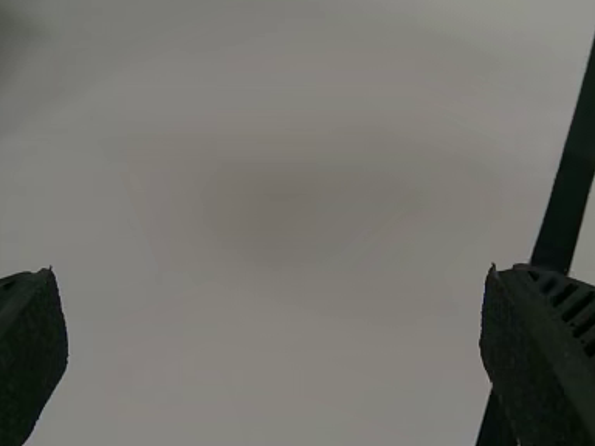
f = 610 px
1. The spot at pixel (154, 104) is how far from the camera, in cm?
33.8 cm, roughly.
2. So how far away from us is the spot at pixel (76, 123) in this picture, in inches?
I'd say 13.3 in.
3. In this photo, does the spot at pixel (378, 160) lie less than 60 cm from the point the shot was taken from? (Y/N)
Y
